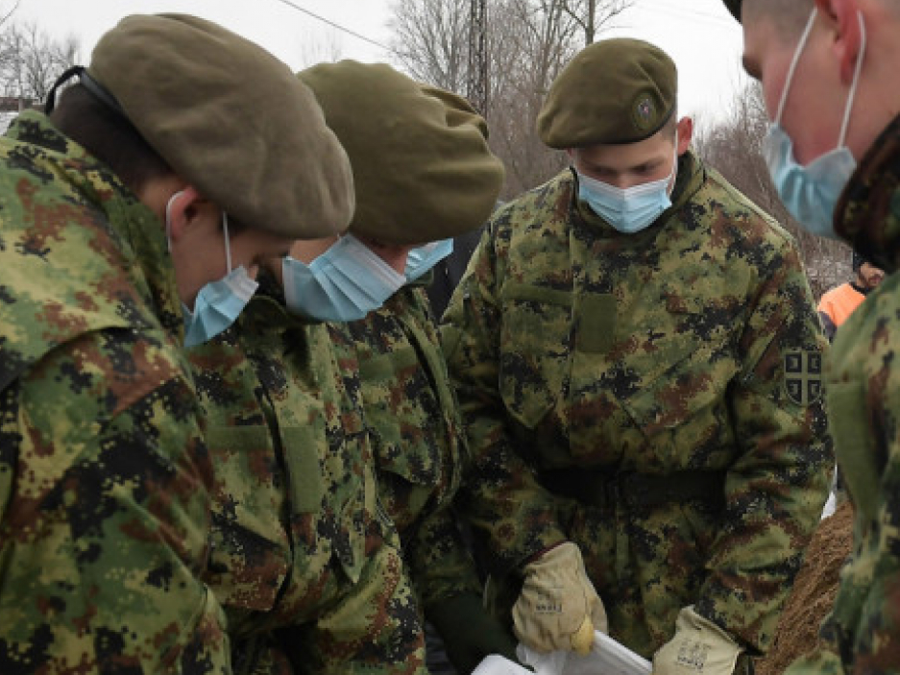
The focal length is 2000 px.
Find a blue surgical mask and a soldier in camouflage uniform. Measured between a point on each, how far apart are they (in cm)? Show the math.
Blue surgical mask: pixel (824, 168), depth ~ 143.1 cm
Soldier in camouflage uniform: pixel (641, 418), depth ~ 259.6 cm
Difference in the image plane ~ 20.5 cm
Depth difference = 259.6 - 143.1 = 116.5 cm
Distance = sqrt(difference in the image plane**2 + depth difference**2) = sqrt(20.5**2 + 116.5**2) = 118.3 cm
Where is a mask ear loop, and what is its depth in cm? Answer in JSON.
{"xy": [857, 78], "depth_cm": 139.0}
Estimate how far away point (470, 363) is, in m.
2.765
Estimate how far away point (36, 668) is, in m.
1.342
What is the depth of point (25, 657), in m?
1.339
